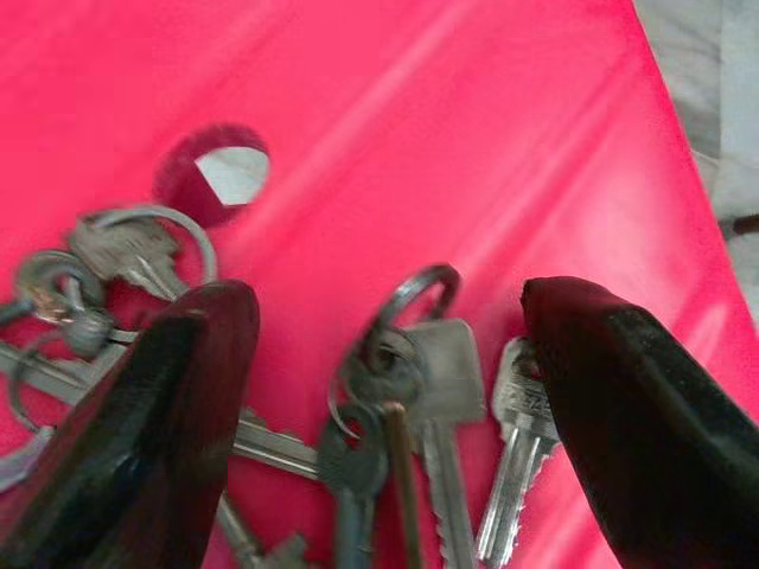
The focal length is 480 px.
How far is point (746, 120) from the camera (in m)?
0.670
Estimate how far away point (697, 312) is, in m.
0.114
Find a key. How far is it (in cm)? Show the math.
Position in the image: (351, 468)
Edge pixels: (327, 486), (382, 486)
Span in pixels = 382 - 327 = 55 px
Actual span: about 1.1 cm
Depth = focal length * actual span / span in pixels = 480 * 1.1 / 55 = 9.6 cm
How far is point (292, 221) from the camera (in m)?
0.117
